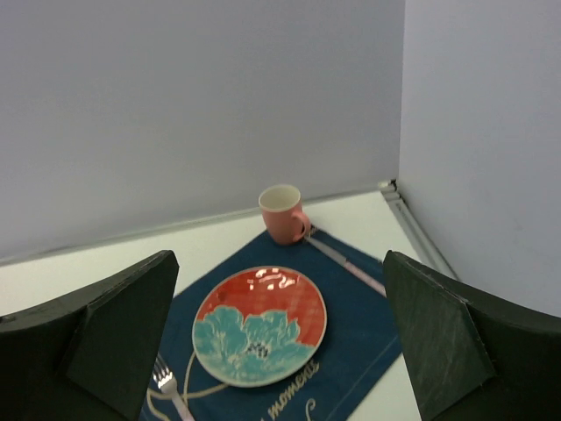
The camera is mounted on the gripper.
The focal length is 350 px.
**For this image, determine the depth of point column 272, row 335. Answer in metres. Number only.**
0.541

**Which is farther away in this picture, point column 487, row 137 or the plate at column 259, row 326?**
plate at column 259, row 326

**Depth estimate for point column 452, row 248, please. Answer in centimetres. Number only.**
61.6

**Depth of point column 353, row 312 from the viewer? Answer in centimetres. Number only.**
55.5

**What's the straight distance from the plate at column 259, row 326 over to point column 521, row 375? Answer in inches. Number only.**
20.7

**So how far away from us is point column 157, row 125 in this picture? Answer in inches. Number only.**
27.1

